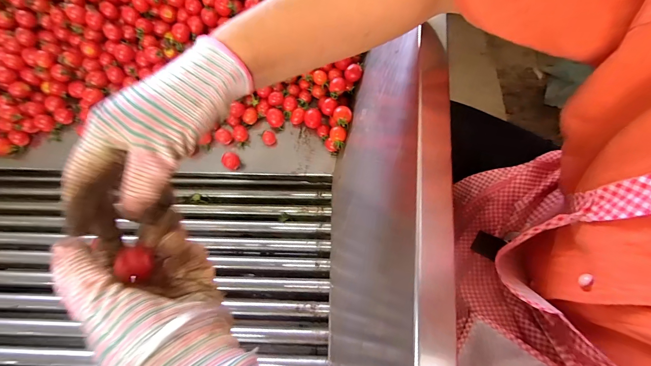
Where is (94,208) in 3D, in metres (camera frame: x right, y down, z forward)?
(-0.174, 0.019, 0.227)

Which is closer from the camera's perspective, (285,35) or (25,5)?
(285,35)

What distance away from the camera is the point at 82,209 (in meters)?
0.219

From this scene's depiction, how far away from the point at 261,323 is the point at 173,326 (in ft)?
0.754

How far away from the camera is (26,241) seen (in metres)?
0.462

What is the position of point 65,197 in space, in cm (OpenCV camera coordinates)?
(-18.1, 1.0, 21.1)

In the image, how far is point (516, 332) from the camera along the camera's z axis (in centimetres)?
37.5

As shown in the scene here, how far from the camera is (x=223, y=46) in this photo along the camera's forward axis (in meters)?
0.219

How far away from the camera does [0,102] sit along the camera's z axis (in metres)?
0.483

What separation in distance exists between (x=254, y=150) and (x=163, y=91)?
300 millimetres

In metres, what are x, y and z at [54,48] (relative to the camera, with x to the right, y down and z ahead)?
(-0.447, -0.222, 0.498)

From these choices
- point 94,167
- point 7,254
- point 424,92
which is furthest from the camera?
point 7,254

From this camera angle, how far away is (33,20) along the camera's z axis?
48.8 centimetres

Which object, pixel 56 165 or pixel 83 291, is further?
pixel 56 165

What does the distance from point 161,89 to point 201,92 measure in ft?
0.083

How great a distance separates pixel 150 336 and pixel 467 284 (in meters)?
0.417

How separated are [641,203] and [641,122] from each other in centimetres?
5.4

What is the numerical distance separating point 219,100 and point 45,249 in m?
0.446

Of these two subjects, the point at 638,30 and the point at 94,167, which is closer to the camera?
the point at 638,30

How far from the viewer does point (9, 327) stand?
1.264ft

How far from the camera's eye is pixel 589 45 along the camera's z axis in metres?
0.219

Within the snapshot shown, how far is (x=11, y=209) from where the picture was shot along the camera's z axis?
1.661 ft

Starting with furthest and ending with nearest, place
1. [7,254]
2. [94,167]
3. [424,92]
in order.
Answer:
1. [7,254]
2. [424,92]
3. [94,167]
